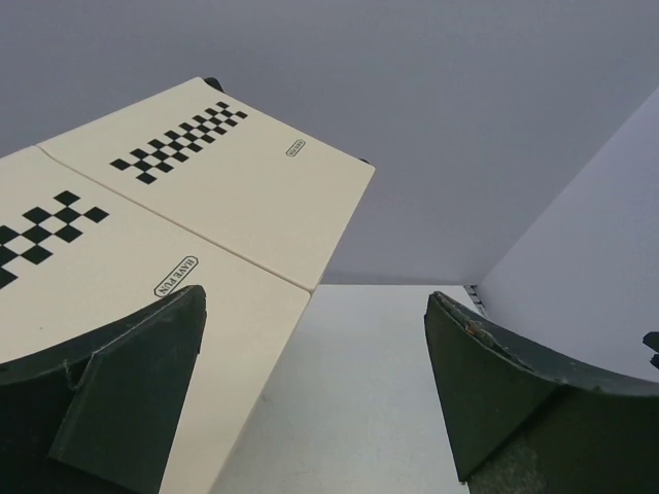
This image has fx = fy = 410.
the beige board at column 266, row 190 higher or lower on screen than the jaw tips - Higher.
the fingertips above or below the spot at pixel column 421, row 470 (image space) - Above.
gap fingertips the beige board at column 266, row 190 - 24.5cm.
